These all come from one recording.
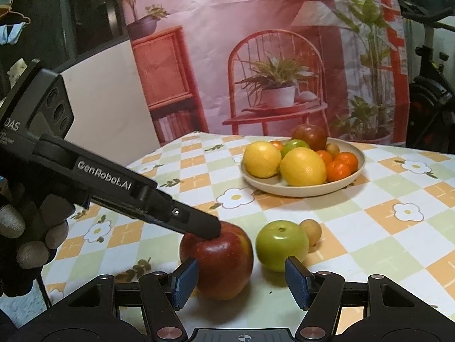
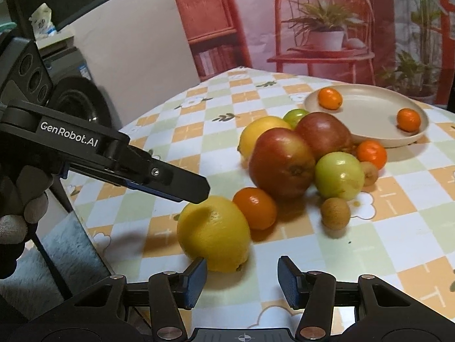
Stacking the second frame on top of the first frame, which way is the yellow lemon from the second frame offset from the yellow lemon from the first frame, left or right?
left
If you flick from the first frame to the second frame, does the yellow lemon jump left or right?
left
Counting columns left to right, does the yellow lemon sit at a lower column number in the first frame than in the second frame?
no
